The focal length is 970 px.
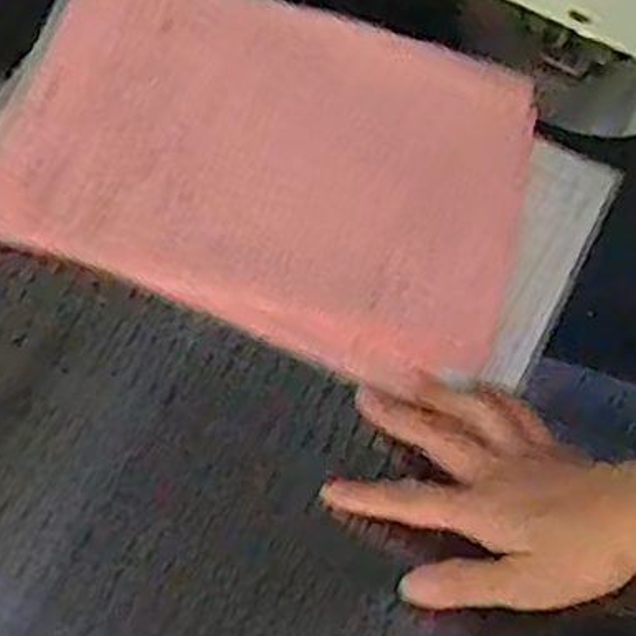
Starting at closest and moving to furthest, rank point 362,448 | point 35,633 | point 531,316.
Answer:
point 35,633, point 362,448, point 531,316

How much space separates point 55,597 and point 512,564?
20.9 cm

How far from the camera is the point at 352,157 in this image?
0.577m

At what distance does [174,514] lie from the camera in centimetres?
48.2

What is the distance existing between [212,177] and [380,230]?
0.102m

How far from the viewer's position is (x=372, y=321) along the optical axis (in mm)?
533

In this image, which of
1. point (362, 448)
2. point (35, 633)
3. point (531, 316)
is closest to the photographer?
point (35, 633)

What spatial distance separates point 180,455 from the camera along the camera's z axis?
495mm

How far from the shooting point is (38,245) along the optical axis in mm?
531

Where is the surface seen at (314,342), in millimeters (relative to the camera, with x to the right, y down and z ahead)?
(-2, 13, 522)

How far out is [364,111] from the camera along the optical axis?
1.917ft

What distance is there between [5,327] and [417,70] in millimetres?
288

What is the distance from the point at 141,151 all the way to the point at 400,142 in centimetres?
15.4

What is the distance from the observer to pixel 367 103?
58.6cm

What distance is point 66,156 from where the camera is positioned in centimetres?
56.4

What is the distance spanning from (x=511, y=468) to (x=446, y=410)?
0.176ft

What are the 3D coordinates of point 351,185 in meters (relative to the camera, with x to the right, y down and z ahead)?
(0.019, -0.078, 0.569)

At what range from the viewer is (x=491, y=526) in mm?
437

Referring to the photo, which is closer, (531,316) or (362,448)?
(362,448)

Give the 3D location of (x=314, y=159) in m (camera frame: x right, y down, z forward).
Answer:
(-0.002, -0.093, 0.571)

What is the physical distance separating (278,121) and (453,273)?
5.46 inches

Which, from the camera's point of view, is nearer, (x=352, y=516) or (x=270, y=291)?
(x=352, y=516)
